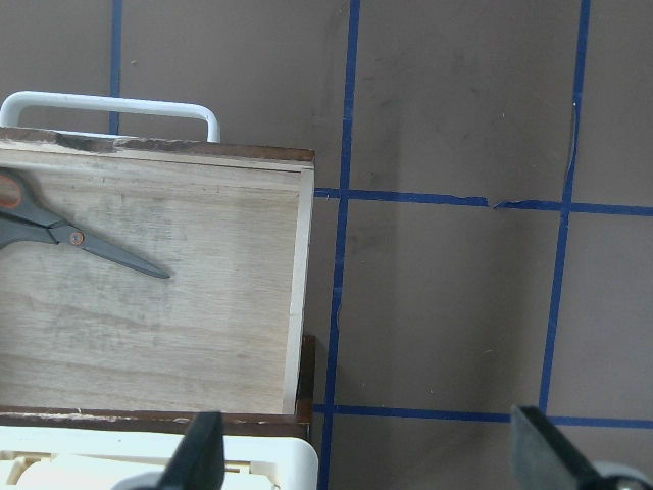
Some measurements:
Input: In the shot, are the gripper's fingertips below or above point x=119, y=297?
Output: In the shot, the gripper's fingertips are below point x=119, y=297.
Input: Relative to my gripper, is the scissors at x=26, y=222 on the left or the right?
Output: From what I can see, left.
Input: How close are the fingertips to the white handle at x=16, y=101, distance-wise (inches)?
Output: About 14.0 in.
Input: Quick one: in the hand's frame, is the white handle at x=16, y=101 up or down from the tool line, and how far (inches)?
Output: Go 5.8 in up.
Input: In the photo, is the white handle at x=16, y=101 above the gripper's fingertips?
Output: Yes.
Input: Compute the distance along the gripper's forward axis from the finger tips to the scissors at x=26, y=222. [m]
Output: Around 0.228 m to go.
